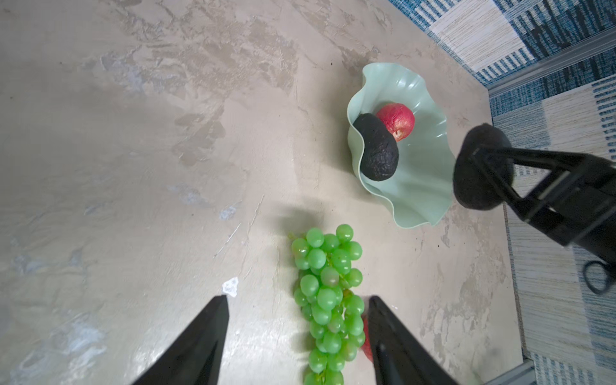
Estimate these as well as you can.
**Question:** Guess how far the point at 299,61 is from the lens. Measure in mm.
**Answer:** The depth is 309 millimetres.

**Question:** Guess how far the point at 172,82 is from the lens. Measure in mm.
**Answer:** The depth is 220 millimetres.

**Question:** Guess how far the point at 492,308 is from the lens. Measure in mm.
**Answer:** The depth is 477 millimetres.

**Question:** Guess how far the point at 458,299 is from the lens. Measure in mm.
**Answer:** The depth is 417 millimetres.

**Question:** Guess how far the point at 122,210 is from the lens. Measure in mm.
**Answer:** The depth is 184 millimetres.

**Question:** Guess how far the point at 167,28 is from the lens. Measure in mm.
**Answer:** The depth is 226 millimetres.

